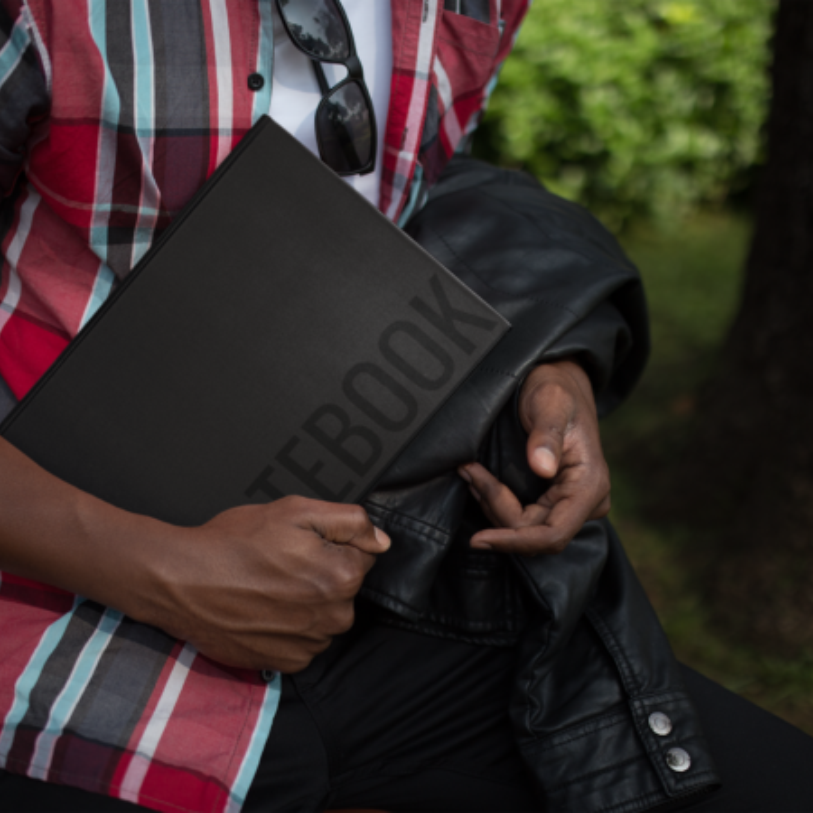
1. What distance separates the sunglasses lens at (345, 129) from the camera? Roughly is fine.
70 cm
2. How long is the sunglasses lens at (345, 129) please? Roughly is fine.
6 cm
